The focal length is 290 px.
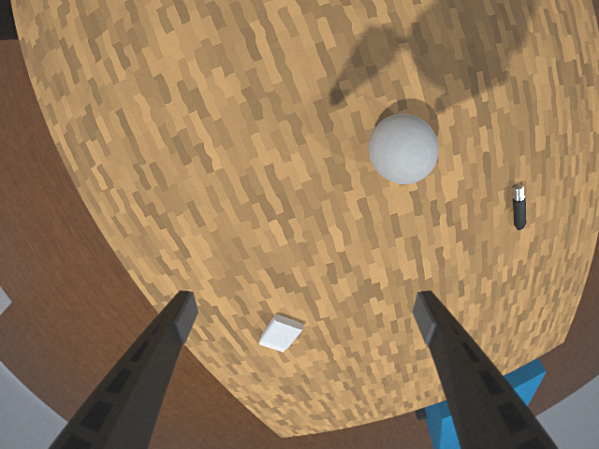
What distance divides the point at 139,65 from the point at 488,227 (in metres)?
0.390

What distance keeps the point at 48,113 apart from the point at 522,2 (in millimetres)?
505

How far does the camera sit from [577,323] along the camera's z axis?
61.61 inches

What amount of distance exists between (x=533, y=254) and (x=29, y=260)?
7.140 feet

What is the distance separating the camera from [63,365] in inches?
68.50

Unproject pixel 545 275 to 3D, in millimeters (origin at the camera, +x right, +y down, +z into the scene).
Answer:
(362, 75, 318)

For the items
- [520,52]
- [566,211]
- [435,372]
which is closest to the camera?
[520,52]

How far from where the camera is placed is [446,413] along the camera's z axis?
75.6 cm

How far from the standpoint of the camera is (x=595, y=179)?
24.8 cm

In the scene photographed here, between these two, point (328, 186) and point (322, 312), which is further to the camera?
point (322, 312)

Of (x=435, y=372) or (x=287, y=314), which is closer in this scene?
(x=287, y=314)

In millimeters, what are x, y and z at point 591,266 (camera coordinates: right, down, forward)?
(2037, 290, 1284)

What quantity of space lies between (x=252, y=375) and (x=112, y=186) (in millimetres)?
322

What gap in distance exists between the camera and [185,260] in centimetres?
29.7

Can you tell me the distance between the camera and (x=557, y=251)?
299 millimetres

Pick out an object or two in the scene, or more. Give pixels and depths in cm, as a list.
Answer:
- plug (281, 333): 33.0 cm
- ball (403, 149): 19.0 cm

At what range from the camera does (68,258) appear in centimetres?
121.2

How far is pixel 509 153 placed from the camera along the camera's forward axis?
9.52 inches
